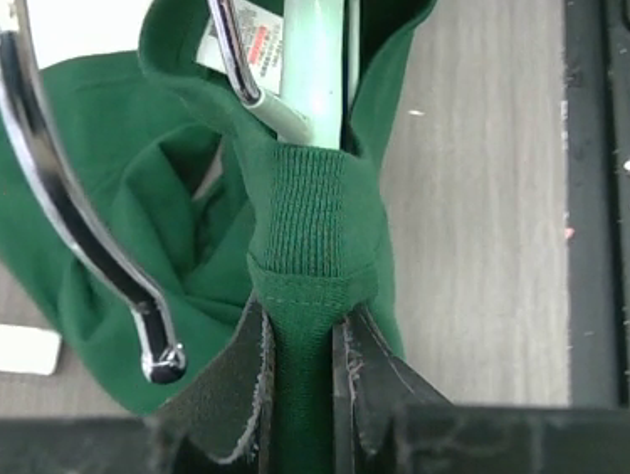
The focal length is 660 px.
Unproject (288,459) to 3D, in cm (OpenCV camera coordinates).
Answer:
(-0.5, 4.1, 12.1)

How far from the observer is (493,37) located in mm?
443

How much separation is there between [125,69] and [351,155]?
0.369 m

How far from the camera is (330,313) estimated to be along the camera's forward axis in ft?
0.400

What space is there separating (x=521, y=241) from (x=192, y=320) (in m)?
0.208

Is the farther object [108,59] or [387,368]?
[108,59]

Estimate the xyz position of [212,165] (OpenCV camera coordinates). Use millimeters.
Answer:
(-70, -49, 451)

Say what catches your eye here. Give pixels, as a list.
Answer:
- silver hook (26, 105)

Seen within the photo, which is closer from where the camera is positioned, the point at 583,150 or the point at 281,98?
the point at 281,98

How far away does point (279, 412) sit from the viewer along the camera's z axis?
12.1 centimetres

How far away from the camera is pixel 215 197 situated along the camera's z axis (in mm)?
439

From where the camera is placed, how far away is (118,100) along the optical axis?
449 mm

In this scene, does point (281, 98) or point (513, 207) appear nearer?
point (281, 98)

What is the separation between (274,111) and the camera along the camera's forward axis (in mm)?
120

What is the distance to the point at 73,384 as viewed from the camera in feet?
1.463

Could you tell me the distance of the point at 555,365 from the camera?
394 millimetres

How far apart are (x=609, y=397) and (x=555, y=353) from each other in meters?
0.040
